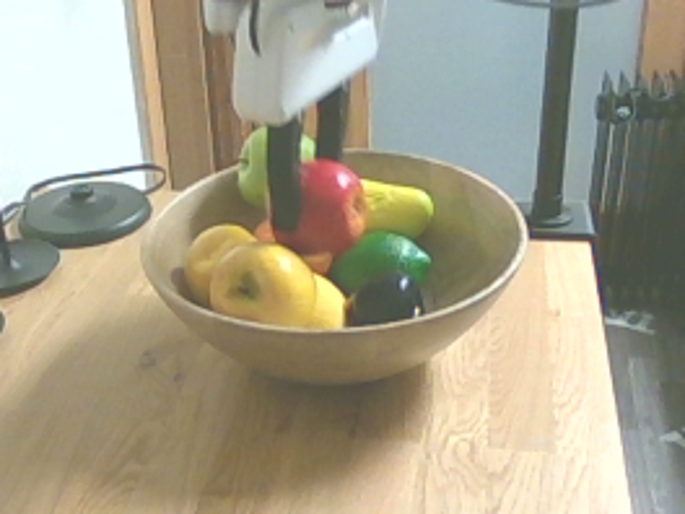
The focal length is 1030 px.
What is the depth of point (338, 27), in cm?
75.7
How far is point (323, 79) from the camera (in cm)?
74.4
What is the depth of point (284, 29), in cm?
66.8
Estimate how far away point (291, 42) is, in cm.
68.1
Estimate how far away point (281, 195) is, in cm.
77.6
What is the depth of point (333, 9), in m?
0.72
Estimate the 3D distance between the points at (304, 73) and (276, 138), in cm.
5.6
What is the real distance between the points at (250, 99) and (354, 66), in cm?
14.2
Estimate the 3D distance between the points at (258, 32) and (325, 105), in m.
0.16
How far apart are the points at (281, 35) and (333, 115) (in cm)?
15.4
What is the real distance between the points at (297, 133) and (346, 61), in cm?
8.1
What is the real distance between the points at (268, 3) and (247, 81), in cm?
5.2
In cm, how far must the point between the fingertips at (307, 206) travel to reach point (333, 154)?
4.8
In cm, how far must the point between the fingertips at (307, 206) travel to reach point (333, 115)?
7.4
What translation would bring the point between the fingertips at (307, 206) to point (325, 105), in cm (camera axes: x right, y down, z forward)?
1.4, -7.9, -0.9
